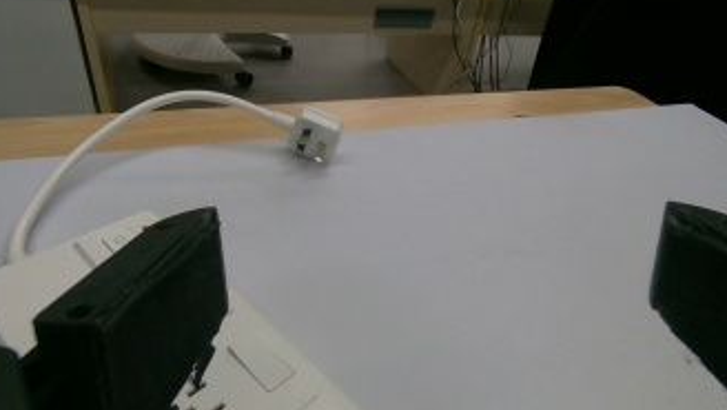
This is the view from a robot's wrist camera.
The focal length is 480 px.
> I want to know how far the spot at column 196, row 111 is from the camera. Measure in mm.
The spot at column 196, row 111 has a depth from the camera of 453 millimetres.
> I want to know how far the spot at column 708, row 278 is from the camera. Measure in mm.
The spot at column 708, row 278 has a depth from the camera of 76 millimetres.
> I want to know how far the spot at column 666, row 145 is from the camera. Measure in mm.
The spot at column 666, row 145 has a depth from the camera of 491 millimetres.
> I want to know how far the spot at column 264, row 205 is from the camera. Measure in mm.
The spot at column 264, row 205 has a depth from the camera of 332 millimetres.
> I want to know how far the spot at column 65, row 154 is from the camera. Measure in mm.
The spot at column 65, row 154 has a depth from the camera of 378 millimetres.
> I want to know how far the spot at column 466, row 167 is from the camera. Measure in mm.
The spot at column 466, row 167 has a depth from the camera of 403 millimetres.
